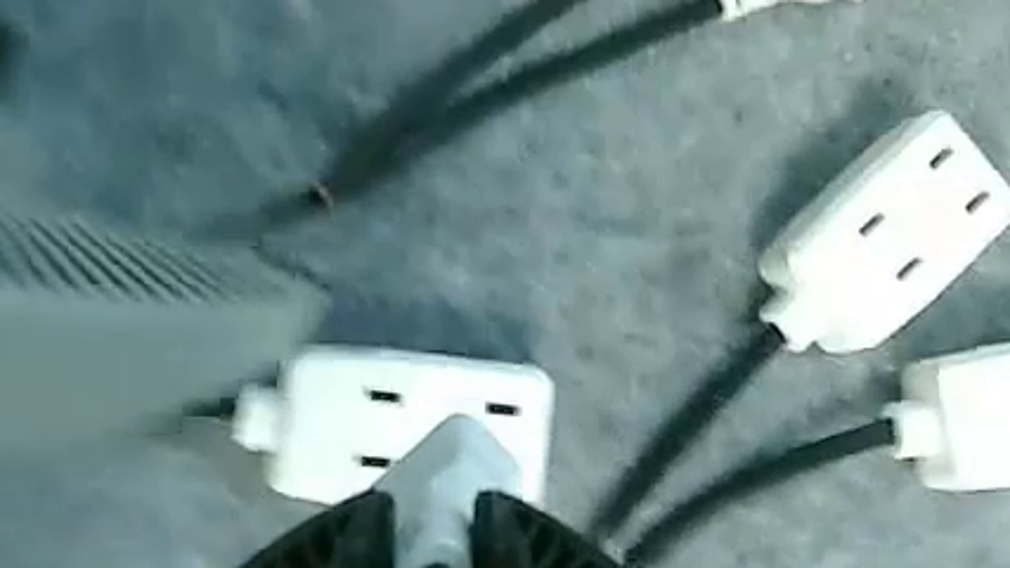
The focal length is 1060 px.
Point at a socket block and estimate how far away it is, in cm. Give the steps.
Location: (348, 420)
Edge pixels: (230, 424), (552, 424)
Apparent size = 552 − 230 = 322 px
Physical size ≈ 6.1 cm
Distance = focal length × physical size / apparent size = 1060 × 6.1 / 322 = 20.1 cm
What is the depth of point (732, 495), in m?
0.226
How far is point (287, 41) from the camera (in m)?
0.224
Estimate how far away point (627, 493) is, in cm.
22.3
